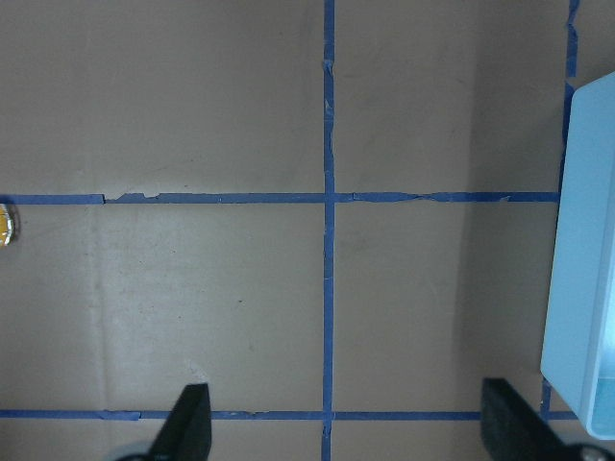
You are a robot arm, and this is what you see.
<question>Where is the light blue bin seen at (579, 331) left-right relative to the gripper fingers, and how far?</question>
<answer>right: 23.0 cm</answer>
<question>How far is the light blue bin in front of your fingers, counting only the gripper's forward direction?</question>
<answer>23.5 cm</answer>
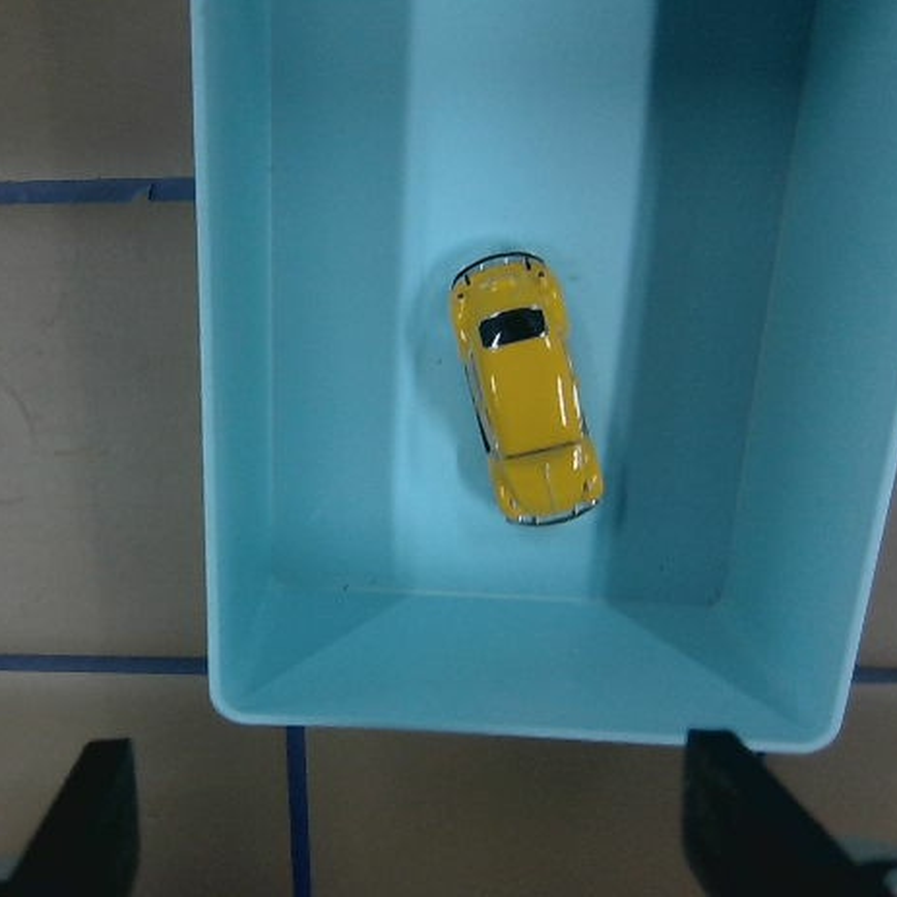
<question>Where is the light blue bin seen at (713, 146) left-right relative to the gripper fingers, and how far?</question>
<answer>right: 14.4 cm</answer>
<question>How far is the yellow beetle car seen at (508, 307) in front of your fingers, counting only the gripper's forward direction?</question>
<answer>21.8 cm</answer>
